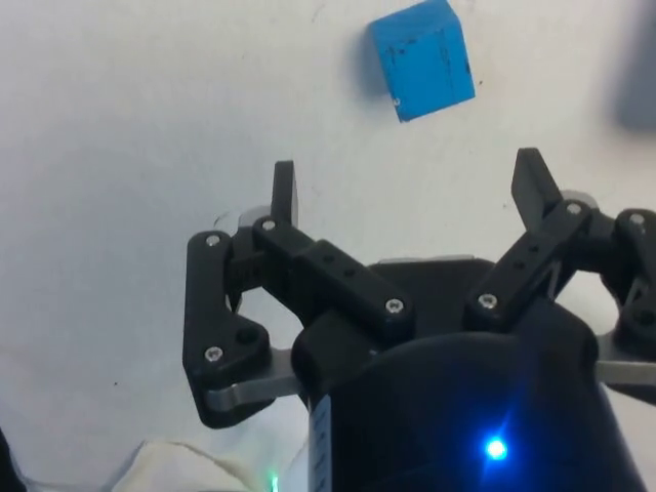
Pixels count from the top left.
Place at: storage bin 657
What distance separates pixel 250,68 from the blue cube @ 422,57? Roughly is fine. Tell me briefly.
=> About 12 cm, straight-line.
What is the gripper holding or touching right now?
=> Nothing; its jaws are open and empty.
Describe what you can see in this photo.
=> A black two-fingered gripper with its jaws open reaches over a pale, slightly marked surface. A blue block lies ahead of it, and a blurry grey shape is at the right edge. A bright blue light shines on the gripper body, and there is a small green glow and some whitish material near the bottom.
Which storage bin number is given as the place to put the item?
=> Bin 657
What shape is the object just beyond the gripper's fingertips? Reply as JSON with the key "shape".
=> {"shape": "cube"}
